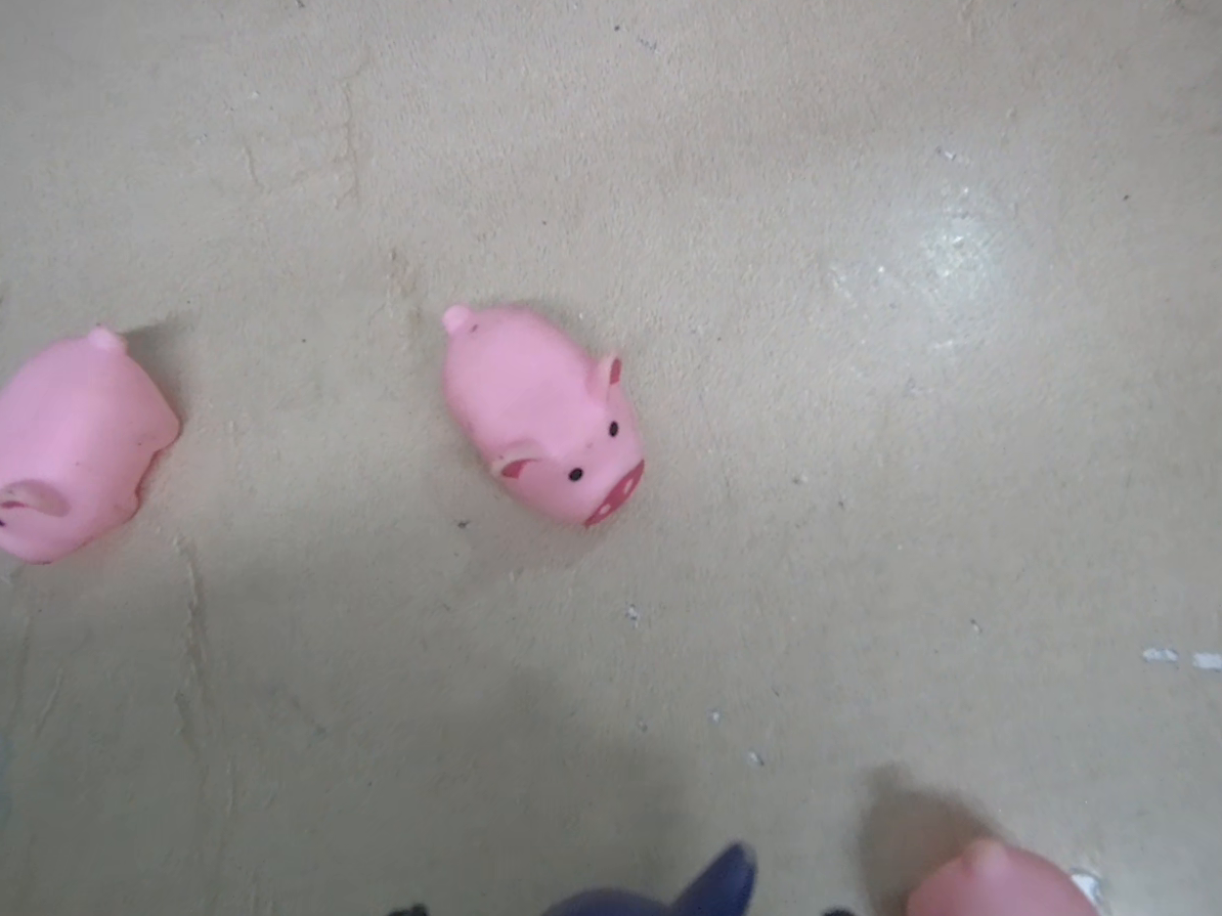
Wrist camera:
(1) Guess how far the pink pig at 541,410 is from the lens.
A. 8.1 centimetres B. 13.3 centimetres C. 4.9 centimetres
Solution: B. 13.3 centimetres
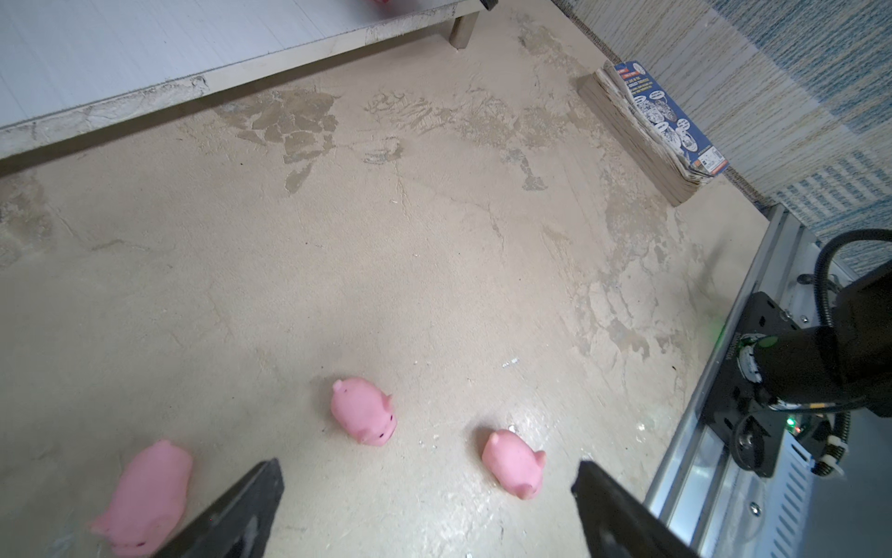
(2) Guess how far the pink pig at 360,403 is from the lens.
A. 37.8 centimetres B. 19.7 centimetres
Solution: B. 19.7 centimetres
